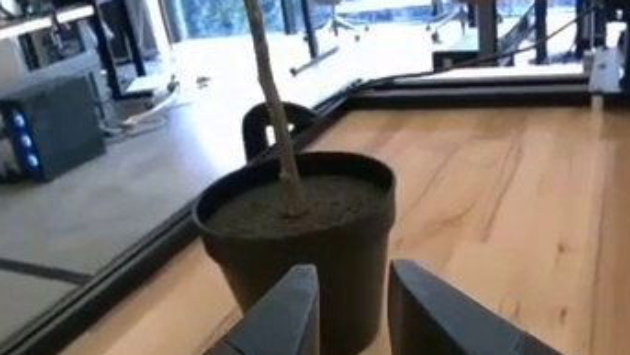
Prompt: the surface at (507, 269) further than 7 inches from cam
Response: yep

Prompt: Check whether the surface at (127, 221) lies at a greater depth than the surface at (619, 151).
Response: yep

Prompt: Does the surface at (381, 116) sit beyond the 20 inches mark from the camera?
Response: yep

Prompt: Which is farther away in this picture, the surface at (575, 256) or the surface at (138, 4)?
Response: the surface at (138, 4)

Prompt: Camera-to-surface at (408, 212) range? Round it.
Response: 21 inches

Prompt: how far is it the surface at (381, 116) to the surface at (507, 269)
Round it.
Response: 16 inches

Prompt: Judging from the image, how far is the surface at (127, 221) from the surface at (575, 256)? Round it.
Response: 97 inches

